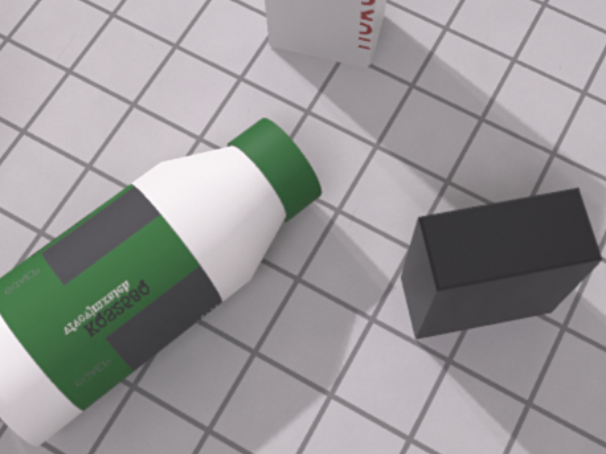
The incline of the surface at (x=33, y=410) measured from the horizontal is 56 deg.
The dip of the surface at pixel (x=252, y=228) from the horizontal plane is 55 deg.
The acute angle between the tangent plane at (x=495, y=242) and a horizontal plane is 0 deg.
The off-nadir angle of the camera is 20 deg.
